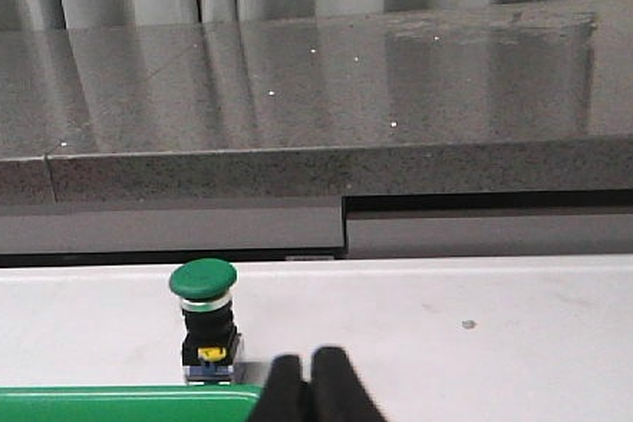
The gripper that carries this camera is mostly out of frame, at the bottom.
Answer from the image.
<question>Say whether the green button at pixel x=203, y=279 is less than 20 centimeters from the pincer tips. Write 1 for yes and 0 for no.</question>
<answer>0</answer>
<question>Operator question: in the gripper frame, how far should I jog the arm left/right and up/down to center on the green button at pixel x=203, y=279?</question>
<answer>left by 6.1 centimeters and down by 10.4 centimeters</answer>
